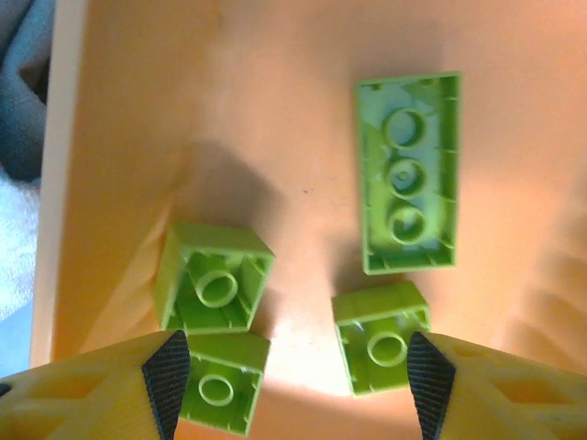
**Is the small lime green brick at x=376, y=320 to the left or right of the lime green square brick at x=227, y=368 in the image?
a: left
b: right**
b

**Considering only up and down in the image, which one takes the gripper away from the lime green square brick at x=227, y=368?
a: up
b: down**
a

